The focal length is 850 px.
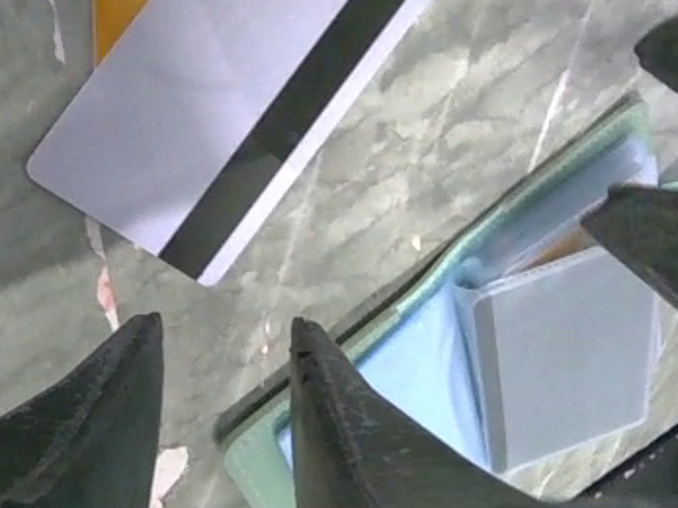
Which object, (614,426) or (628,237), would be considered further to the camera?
(614,426)

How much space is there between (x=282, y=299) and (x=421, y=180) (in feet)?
0.152

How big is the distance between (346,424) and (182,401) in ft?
0.358

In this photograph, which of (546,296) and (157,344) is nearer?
(157,344)

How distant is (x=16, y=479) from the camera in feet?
0.250

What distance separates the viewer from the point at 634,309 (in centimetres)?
25.1

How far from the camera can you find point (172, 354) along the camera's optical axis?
18.8 centimetres

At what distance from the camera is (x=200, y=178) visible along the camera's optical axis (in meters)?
0.171

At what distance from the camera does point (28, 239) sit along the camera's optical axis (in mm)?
153

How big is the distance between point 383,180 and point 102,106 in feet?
0.254

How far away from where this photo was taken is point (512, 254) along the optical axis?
0.756ft

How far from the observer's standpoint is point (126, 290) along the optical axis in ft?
0.564

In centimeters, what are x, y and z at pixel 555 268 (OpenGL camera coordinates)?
(5.7, -0.4, -23.0)

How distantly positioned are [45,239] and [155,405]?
3.8cm

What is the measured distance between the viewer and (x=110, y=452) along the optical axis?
101 millimetres

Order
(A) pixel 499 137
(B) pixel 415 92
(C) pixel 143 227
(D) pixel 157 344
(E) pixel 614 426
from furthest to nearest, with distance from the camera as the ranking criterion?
(E) pixel 614 426
(A) pixel 499 137
(B) pixel 415 92
(C) pixel 143 227
(D) pixel 157 344

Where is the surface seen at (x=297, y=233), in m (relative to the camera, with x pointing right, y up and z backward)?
(-0.010, 0.005, -0.195)

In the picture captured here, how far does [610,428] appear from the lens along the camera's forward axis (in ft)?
0.940

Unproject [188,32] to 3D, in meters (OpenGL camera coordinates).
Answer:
(-0.028, 0.041, -0.154)

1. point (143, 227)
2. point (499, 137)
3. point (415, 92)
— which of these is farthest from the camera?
point (499, 137)

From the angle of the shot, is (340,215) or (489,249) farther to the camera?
(489,249)

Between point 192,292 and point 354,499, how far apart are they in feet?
0.379

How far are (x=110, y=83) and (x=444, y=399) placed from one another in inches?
5.64
